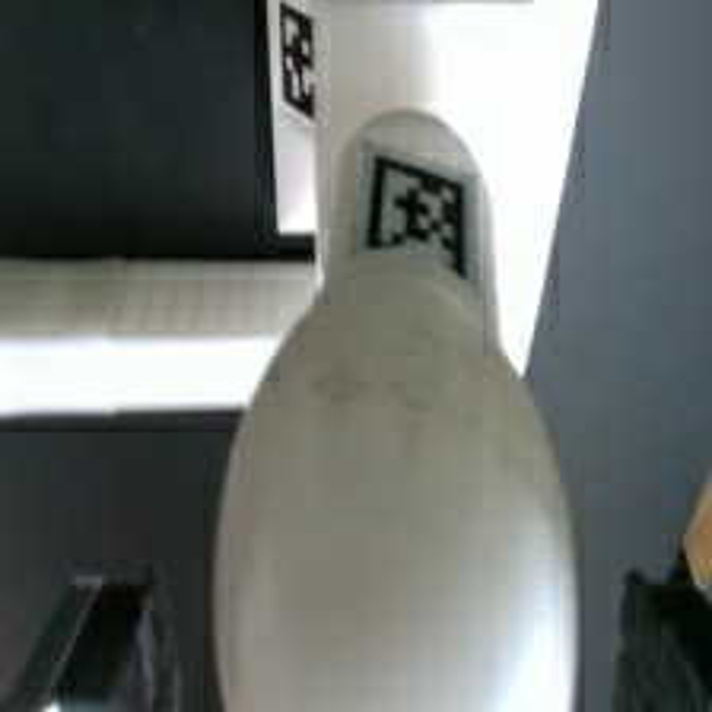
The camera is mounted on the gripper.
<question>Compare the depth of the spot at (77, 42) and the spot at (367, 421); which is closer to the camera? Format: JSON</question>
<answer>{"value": "spot at (367, 421)"}</answer>
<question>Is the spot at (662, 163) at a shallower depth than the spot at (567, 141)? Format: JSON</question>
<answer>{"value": false}</answer>
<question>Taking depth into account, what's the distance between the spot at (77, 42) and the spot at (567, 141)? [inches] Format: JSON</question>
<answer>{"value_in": 6.9}</answer>
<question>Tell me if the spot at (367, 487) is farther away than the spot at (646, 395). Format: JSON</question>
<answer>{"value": false}</answer>
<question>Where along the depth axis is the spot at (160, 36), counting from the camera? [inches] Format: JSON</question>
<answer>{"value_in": 7.2}</answer>
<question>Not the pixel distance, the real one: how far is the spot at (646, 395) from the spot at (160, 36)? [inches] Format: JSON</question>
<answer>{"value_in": 9.9}</answer>
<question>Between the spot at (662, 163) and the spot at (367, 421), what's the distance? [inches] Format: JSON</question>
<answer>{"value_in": 7.9}</answer>
